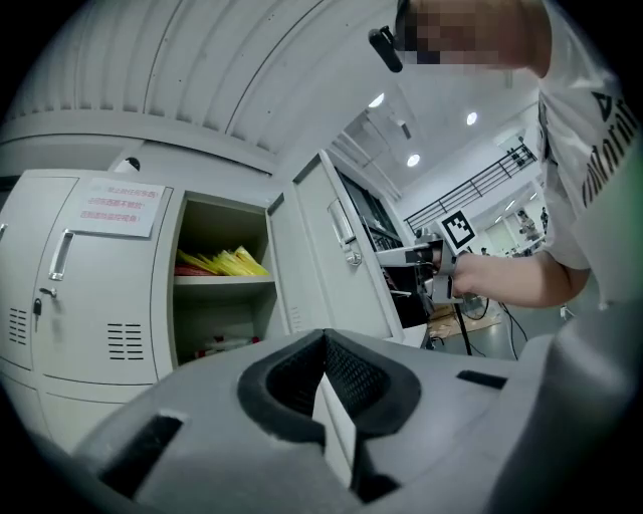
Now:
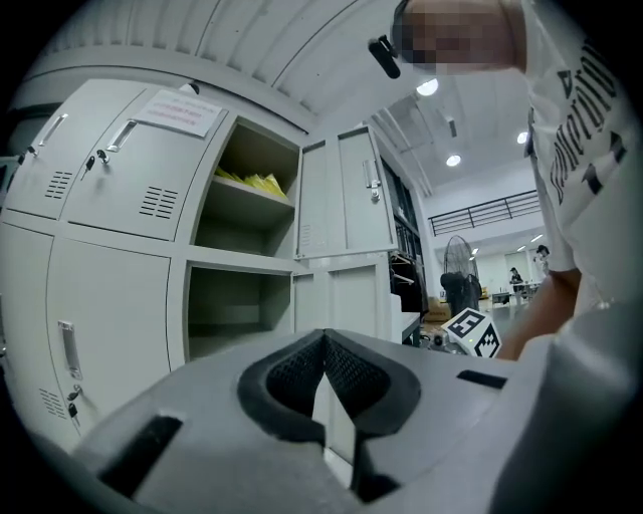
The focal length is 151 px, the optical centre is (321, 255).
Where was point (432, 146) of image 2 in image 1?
[390, 152]
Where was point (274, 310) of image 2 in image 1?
hidden
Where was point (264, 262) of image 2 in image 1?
hidden
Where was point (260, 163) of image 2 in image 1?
[225, 234]
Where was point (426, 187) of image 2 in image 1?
[394, 192]
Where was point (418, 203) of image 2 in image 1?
[391, 209]
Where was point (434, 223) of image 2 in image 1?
[411, 223]
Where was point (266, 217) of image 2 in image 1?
[247, 290]
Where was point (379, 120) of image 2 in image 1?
[337, 143]
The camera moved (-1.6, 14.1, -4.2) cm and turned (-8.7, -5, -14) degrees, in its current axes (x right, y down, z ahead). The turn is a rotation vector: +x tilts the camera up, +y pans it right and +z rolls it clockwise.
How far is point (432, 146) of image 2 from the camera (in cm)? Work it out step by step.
In image 1: (390, 152)
Lens distortion: too large to triangulate
Estimated depth: about 331.2 cm
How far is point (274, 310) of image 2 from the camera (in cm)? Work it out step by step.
In image 1: hidden, so can't triangulate
Estimated depth: about 55.2 cm
